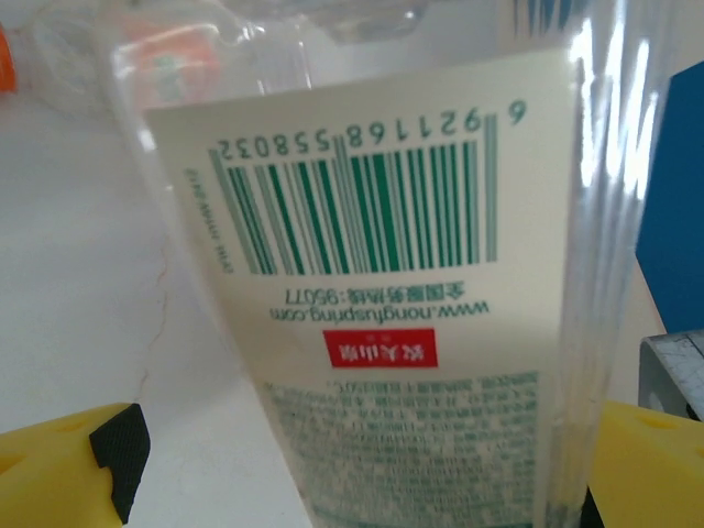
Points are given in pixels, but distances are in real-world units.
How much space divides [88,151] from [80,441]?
0.21 m

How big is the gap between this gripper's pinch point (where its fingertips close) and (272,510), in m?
0.20

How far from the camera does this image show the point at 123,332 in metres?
0.23

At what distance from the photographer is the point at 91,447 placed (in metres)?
0.08

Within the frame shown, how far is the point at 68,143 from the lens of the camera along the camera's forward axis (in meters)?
0.23

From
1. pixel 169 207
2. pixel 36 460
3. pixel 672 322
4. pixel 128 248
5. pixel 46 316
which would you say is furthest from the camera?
pixel 672 322

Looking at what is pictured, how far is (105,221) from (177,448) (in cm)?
12.8

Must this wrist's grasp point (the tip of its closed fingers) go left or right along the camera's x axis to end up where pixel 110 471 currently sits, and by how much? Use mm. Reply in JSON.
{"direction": "left", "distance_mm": 48}

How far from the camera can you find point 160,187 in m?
0.26

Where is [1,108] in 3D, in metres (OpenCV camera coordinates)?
(-0.176, -0.078, 0.215)

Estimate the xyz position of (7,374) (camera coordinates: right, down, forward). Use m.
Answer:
(-0.152, 0.049, 0.188)

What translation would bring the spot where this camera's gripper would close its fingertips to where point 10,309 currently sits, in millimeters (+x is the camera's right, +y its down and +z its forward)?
(-157, -14, 101)

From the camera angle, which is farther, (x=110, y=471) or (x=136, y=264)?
(x=136, y=264)

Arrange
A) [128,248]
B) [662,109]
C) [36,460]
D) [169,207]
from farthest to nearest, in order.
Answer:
1. [662,109]
2. [169,207]
3. [128,248]
4. [36,460]

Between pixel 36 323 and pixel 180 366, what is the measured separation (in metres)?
0.07

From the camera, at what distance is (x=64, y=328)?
20.7cm

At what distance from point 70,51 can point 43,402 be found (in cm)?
19.4

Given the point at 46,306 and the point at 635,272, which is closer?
the point at 46,306

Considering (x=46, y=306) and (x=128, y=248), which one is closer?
(x=46, y=306)

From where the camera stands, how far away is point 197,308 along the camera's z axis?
258mm

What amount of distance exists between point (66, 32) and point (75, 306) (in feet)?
0.53

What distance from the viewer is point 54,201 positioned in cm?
21.9

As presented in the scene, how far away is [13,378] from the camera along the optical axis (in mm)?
189

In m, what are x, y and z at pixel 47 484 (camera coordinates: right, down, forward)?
(-0.048, 0.035, 0.067)

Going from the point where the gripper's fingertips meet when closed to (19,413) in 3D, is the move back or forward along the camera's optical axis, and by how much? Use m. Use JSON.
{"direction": "forward", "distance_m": 0.093}

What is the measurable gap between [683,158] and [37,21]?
2.125 ft

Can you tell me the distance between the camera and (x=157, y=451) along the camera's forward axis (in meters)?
0.22
